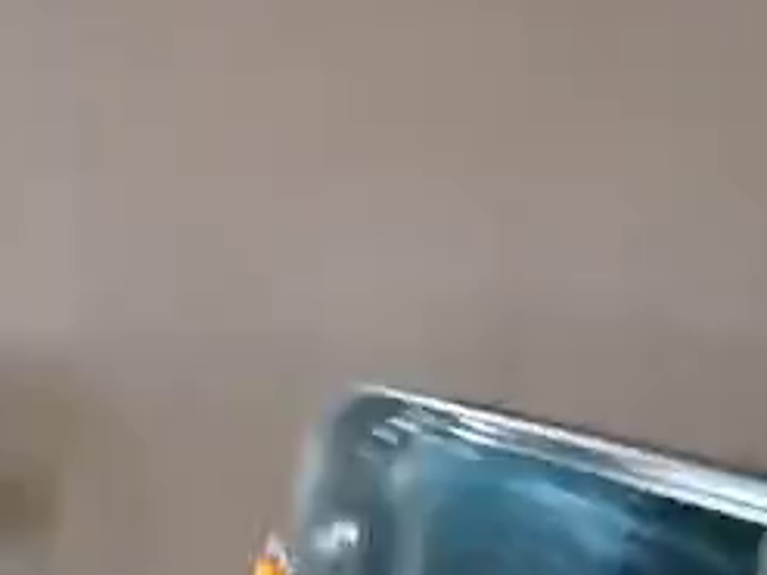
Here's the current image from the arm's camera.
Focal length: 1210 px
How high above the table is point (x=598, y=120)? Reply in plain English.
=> Relative to the table, the height of point (x=598, y=120) is 0.000 metres.
